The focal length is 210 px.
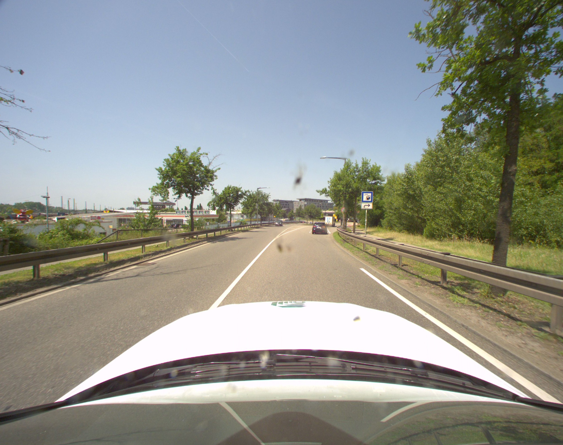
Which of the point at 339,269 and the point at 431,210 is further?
the point at 431,210

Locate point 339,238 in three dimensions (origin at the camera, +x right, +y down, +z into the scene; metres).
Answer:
(4.49, 1.44, 17.63)

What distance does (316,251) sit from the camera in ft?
35.8

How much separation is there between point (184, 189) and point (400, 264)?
1485 cm

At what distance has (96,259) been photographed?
7968 mm

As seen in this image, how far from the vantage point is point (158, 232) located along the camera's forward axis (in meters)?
17.2

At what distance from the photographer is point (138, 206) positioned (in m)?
17.3

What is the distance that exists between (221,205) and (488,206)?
2396cm

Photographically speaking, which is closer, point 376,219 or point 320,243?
point 320,243

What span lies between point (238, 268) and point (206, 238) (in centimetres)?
1046

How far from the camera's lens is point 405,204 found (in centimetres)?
1758

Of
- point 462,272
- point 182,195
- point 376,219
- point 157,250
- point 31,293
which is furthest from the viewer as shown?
point 376,219

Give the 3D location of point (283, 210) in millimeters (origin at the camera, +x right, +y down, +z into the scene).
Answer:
(-860, -4073, 78158)

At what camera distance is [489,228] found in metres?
11.3

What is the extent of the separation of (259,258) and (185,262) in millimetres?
2802

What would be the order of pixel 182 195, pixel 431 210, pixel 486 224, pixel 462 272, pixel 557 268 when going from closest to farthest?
pixel 462 272 < pixel 557 268 < pixel 486 224 < pixel 431 210 < pixel 182 195

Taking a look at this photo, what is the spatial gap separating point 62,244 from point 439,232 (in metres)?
19.9

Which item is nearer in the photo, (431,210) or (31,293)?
(31,293)

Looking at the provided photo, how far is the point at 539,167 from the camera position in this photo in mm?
19530

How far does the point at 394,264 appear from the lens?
22.6ft

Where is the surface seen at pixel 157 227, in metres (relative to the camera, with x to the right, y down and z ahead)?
(-11.10, 0.54, 18.30)

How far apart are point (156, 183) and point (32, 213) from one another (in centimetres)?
2779

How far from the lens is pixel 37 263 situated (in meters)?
4.88
